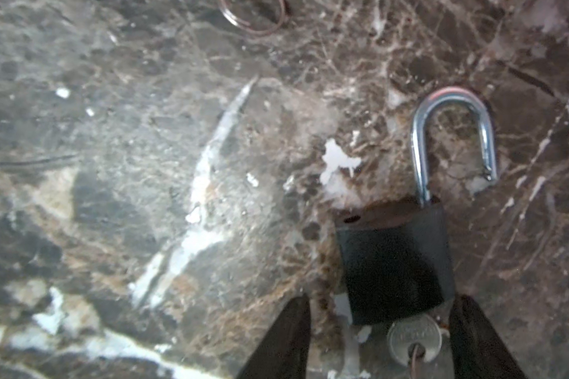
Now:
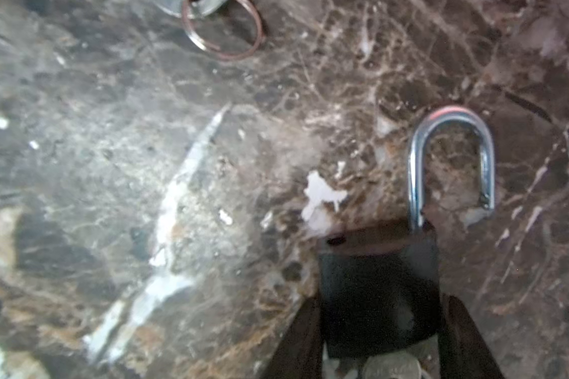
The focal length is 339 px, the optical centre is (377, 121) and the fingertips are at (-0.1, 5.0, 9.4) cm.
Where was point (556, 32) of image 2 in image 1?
[557, 11]
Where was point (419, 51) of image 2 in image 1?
[427, 29]
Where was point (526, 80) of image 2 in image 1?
[529, 56]
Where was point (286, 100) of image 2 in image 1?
[306, 74]
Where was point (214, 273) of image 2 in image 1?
[241, 230]
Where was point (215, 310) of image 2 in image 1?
[242, 265]
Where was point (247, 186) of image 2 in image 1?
[272, 152]
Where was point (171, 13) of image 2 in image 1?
out of view
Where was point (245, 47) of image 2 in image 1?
[270, 25]
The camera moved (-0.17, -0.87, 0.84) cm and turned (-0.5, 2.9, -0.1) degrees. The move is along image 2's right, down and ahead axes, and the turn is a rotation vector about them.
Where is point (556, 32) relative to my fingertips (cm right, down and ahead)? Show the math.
In image 1: (557, 11)
Lens distortion: small
Without the rotation = (557, 11) rotated by (0.5, -2.9, 0.1) degrees = (536, 11)
Disparity in y = 11 - 32 = -21 px
Pixels from centre = 11 - 121 = -110 px
Depth = (focal length * move down - pixels from centre * move ahead) / disparity = (339 * (-0.87) - (-110) * 0.84) / (-21) = (-294.93 - (-92.4)) / (-21) = -202.53 / (-21) = 9.6 cm
Right of the camera = (x - centre x) * depth / focal length = (556 - 377) * 9.6 / 339 = 5.1 cm
Down from the camera = (y - centre y) * depth / focal length = (32 - 121) * 9.6 / 339 = -2.5 cm
Offset = (right, down, depth) - fingertips = (5.1, -2.5, 9.6) - (-0.1, 5.0, 9.4) = (5.2, -7.5, 0.2) cm
Would closing now pinch that exact spot? no
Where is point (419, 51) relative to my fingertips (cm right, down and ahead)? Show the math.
In image 1: (427, 29)
Lens distortion: small
Without the rotation = (427, 29) rotated by (0.5, -2.9, 0.1) degrees = (410, 26)
Disparity in y = 26 - 51 = -25 px
Pixels from centre = 26 - 121 = -95 px
Depth = (focal length * move down - pixels from centre * move ahead) / disparity = (339 * (-0.87) - (-95) * 0.84) / (-25) = (-294.93 - (-79.8)) / (-25) = -215.13 / (-25) = 8.6 cm
Right of the camera = (x - centre x) * depth / focal length = (419 - 377) * 8.6 / 339 = 1.1 cm
Down from the camera = (y - centre y) * depth / focal length = (51 - 121) * 8.6 / 339 = -1.8 cm
Offset = (right, down, depth) - fingertips = (1.1, -1.8, 8.6) - (-0.1, 5.0, 9.4) = (1.2, -6.8, -0.8) cm
Would closing now pinch that exact spot? no
